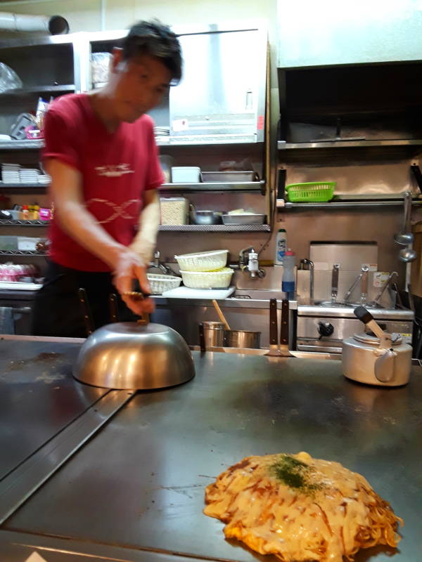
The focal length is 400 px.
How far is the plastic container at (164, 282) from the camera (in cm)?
288.3
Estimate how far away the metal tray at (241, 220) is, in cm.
288.1
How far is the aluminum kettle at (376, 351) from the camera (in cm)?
102.9
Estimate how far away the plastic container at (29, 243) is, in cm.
334.4
